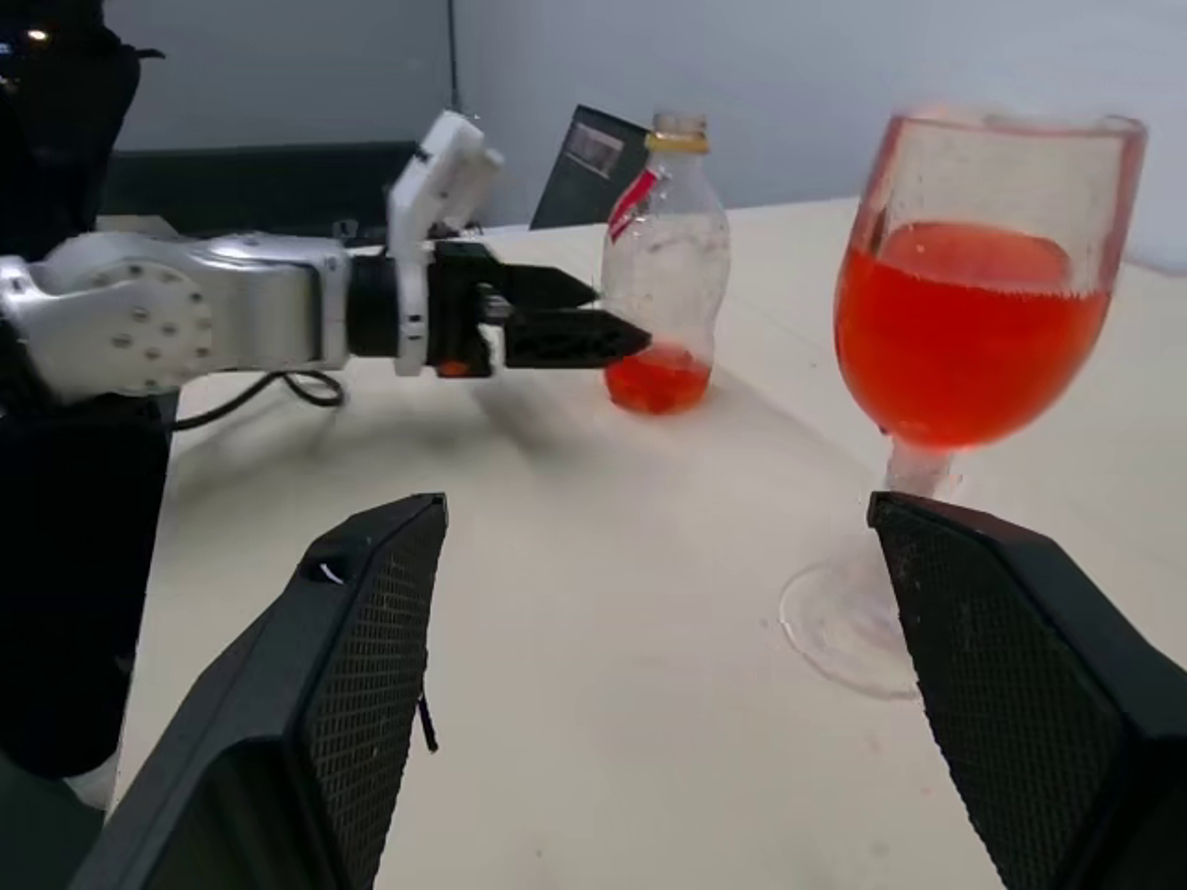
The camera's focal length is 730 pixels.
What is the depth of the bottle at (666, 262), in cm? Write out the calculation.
Physical size ≈ 15.3 cm
Edges: (666, 114), (666, 414)
Size in pixels = 414 - 114 = 300 px
Distance from the camera = focal length × physical size / size in pixels = 730 × 15.3 / 300 = 37.2 cm
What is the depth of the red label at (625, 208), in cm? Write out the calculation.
Physical size ≈ 3.7 cm
Edges: (609, 235), (650, 171)
Size in pixels = √((650 - 609)² + (235 - 171)²) = 76 px
Distance from the camera = focal length × physical size / size in pixels = 730 × 3.7 / 76 = 35.5 cm
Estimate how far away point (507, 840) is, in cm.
20.1
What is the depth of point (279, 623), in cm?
6.8
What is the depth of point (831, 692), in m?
0.25
